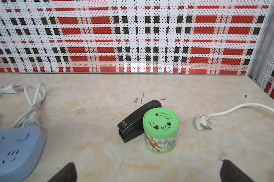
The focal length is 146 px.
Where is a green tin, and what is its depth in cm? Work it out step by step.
Location: (160, 127)
Endpoints: (143, 126), (176, 134)
Size in the image = √((176 − 143)² + (134 − 126)²) = 34 px
True size ≈ 6.0 cm
Depth = focal length × true size / size in the image = 146 × 6.0 / 34 = 25.8 cm
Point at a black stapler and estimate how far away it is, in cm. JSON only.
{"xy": [133, 123], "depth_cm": 28.6}
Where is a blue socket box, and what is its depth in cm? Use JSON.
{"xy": [1, 156], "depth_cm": 24.1}
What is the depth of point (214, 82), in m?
0.478
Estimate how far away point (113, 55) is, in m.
0.580
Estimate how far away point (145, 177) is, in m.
0.237
